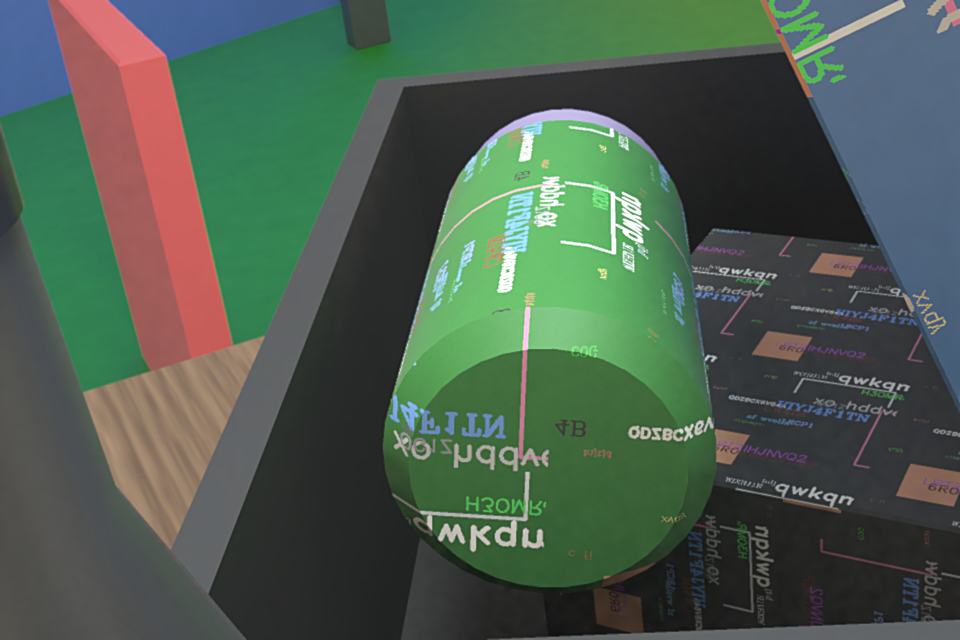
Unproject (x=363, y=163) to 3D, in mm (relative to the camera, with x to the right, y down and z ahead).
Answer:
(-34, -46, 408)

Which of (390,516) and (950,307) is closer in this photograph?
(950,307)

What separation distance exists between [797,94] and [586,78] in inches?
2.74

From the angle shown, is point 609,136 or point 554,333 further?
point 609,136

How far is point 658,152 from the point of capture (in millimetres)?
472

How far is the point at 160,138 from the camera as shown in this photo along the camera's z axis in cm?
155.3

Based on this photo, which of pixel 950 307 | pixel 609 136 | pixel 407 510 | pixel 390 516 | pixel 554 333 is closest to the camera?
pixel 950 307

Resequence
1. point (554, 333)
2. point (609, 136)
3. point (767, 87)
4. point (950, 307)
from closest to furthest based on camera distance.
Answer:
1. point (950, 307)
2. point (554, 333)
3. point (609, 136)
4. point (767, 87)

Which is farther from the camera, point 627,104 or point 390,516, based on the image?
point 627,104

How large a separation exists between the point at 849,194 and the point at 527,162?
0.562ft

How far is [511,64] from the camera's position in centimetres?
331.9

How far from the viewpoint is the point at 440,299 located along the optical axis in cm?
29.5

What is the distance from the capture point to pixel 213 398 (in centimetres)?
54.0

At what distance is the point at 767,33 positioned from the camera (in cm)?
329.3

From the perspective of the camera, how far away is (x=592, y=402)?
0.269 meters

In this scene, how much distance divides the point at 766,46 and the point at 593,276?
0.679 ft

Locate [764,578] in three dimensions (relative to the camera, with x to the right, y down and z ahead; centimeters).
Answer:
(6.8, 6.2, 33.4)

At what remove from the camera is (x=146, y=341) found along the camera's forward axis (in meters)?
2.083

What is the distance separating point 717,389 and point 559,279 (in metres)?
0.100

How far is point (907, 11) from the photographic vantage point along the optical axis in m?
0.211

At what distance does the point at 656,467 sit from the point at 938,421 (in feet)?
0.328

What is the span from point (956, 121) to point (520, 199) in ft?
0.405

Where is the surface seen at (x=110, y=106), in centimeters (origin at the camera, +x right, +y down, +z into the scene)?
(-44.2, -25.5, 166.3)
